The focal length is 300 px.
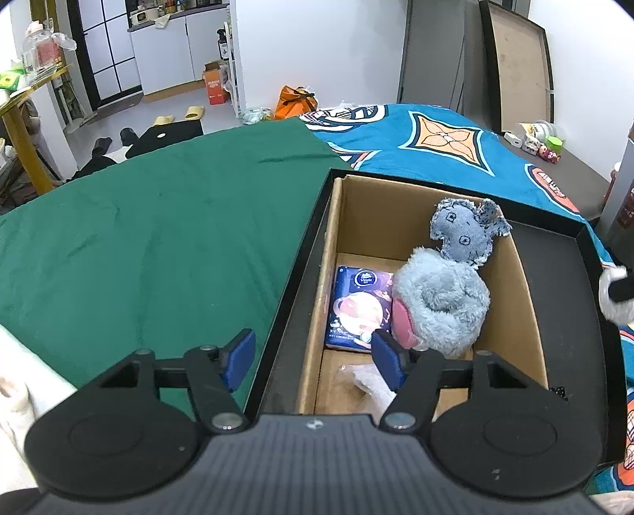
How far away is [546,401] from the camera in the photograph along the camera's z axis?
0.05 m

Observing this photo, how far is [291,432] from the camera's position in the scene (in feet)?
0.18

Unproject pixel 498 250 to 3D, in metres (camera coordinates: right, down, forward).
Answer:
(0.161, -0.012, 0.219)

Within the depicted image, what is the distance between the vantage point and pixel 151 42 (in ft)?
5.39

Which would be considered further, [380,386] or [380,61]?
[380,61]

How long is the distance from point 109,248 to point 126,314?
135mm

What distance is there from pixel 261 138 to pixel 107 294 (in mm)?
384

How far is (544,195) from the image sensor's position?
1.307 feet

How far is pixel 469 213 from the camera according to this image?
0.745 feet

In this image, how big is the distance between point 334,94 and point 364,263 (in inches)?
57.42

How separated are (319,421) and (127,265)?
368 mm

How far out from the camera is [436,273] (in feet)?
0.69

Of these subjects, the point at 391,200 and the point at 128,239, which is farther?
the point at 128,239

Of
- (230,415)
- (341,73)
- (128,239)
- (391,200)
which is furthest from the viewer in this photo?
(341,73)

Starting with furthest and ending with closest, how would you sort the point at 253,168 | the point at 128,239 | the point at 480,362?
the point at 253,168, the point at 128,239, the point at 480,362

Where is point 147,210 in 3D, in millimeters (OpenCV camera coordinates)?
(-256, -83, 402)

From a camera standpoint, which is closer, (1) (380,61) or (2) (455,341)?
(2) (455,341)

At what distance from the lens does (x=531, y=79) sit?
606 mm

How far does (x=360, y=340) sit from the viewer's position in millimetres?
232

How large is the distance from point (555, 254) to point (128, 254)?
597mm

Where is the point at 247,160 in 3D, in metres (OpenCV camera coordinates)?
(-0.112, -0.178, 0.476)

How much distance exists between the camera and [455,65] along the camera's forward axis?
102.7 centimetres

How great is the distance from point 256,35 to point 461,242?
4.684 ft
